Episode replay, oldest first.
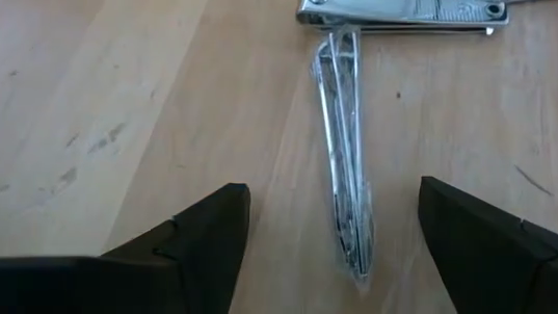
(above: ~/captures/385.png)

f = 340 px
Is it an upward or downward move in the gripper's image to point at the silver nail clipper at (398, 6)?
up
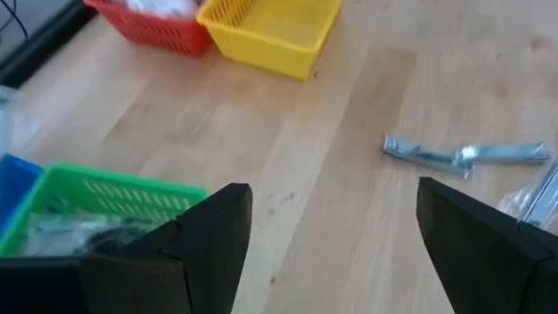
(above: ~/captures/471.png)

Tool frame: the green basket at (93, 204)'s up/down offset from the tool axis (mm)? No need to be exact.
down: 76 mm
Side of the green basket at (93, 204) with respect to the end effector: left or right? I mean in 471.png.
left
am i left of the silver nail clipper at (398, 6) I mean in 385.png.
yes
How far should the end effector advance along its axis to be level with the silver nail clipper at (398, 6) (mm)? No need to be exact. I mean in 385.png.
approx. 38 mm
